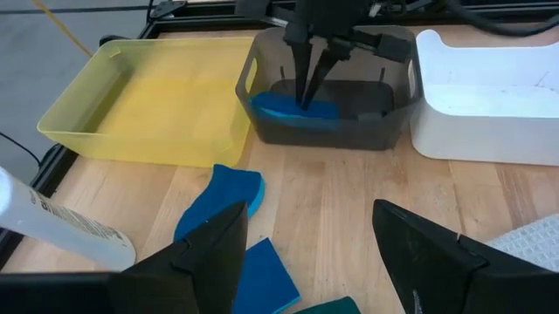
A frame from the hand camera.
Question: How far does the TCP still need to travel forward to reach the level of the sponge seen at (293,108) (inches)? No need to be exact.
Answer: 10 inches

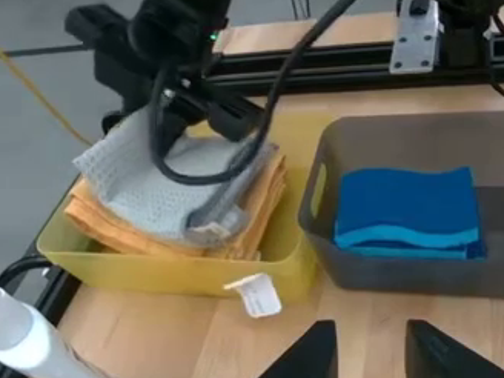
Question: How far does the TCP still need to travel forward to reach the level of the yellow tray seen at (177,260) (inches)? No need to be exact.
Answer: 11 inches

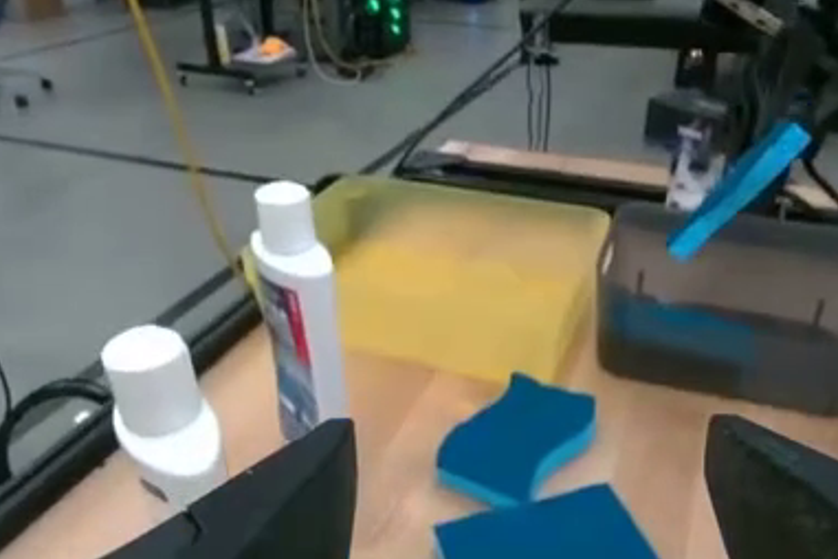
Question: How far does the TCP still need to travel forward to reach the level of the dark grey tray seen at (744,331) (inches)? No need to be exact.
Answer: 13 inches

